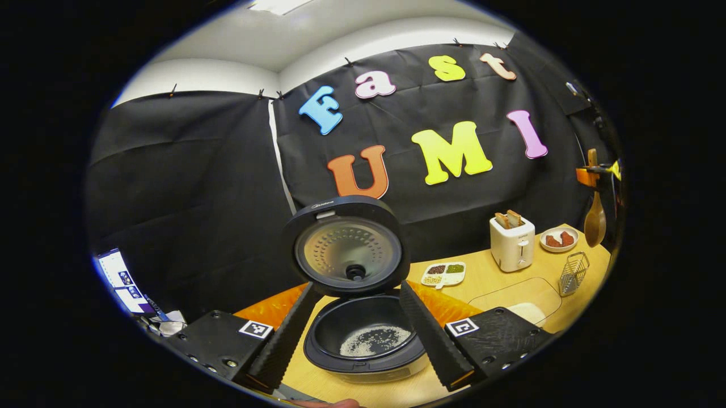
Which is the more faraway one, the spot at x=315, y=98 or the spot at x=307, y=228?
Answer: the spot at x=315, y=98
Which is the more faraway one, the spot at x=426, y=103 or the spot at x=253, y=129?
Answer: the spot at x=253, y=129
Tell me how far into the scene the spot at x=410, y=208 sits, measured from the camera. No need to be exact.
Answer: 81 cm
dist the spot at x=271, y=293 to the spot at x=370, y=73? No need to be exact.
Answer: 155 cm
Estimate how far from the lens the spot at x=271, y=293 is. No need to be exact.
Answer: 82 cm
how far away is the spot at x=370, y=73 from the camera in this shot
No need to be exact.
Answer: 80 cm
